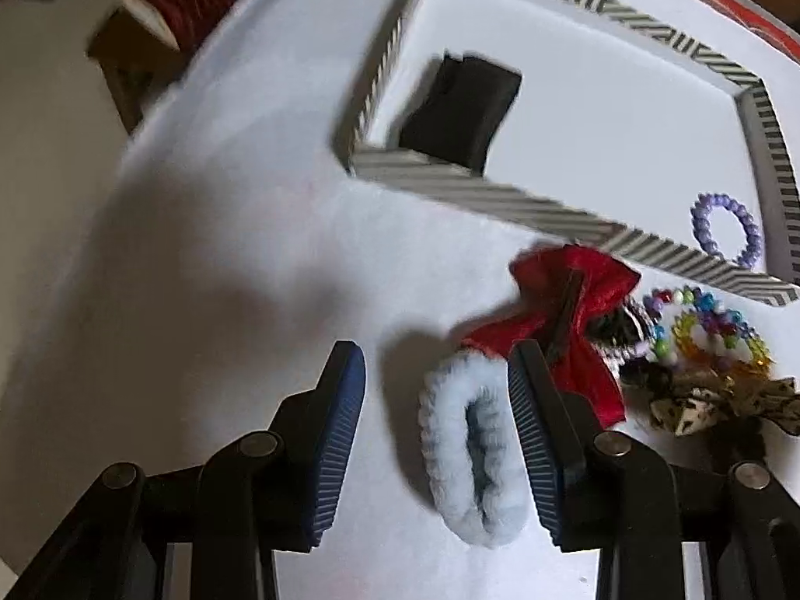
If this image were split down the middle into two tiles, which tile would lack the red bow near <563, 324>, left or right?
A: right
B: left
B

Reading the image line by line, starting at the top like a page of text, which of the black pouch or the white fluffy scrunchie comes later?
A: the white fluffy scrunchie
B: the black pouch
A

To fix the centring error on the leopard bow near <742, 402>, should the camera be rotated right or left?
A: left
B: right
B

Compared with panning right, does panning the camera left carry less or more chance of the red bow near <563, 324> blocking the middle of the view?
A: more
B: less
B

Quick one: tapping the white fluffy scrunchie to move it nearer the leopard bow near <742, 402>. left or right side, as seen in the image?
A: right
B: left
B

